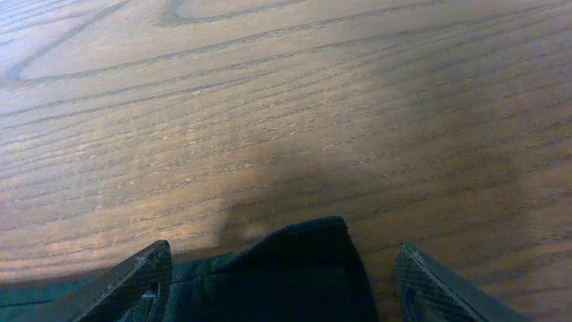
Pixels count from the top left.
Q1. Give me the depth of pixel (x=226, y=239). Use a full sentence.
A1. The z-distance from the camera to pixel (x=226, y=239) is 4.7 inches.

Q2. Looking at this photo, what's the depth of pixel (x=463, y=197)? Use a full sentence.
A2. Pixel (x=463, y=197) lies at roughly 3.9 inches from the camera.

Q3. Of pixel (x=107, y=258) and pixel (x=486, y=156), which is a longer way from the camera? Use a full sentence.
A3. Checking pixel (x=107, y=258) against pixel (x=486, y=156), the farther from the camera turns out to be pixel (x=107, y=258).

Q4. i need the depth for pixel (x=382, y=241)
Use a full sentence.
A4. Pixel (x=382, y=241) lies at roughly 4.0 inches from the camera.

Q5. Can you tell how far pixel (x=138, y=94) is from the camera? Use a full sentence.
A5. The range from the camera to pixel (x=138, y=94) is 6.5 inches.

